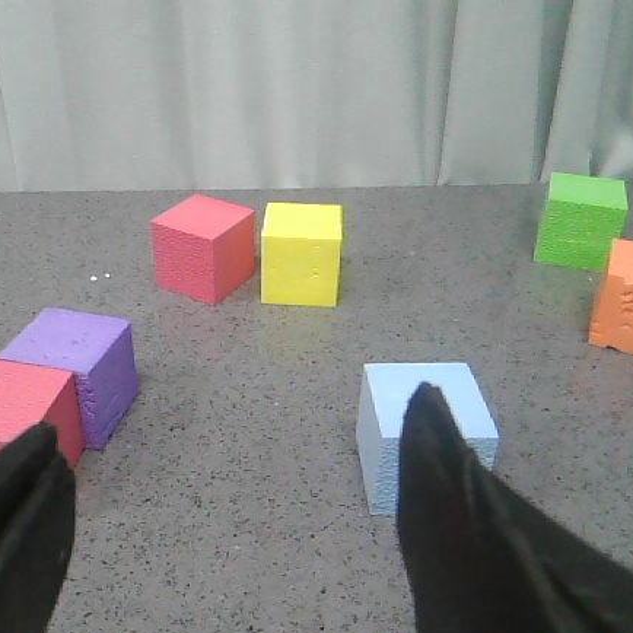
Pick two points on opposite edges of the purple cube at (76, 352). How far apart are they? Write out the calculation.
Actual size ≈ 8.0 cm
Edge pixels: (39, 314), (128, 404)
Size in the image = √((128 − 39)² + (404 − 314)²) = 127 px
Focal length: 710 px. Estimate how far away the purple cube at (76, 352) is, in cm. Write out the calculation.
Distance from the camera = focal length × actual size / size in the image = 710 × 8.0 / 127 = 44.7 cm
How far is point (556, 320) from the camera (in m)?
0.55
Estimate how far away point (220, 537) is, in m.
0.38
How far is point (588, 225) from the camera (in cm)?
59.1
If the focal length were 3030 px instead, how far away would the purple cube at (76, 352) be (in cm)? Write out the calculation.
Distance from the camera = focal length × actual size / size in the image = 3030 × 8.0 / 127 = 190.9 cm
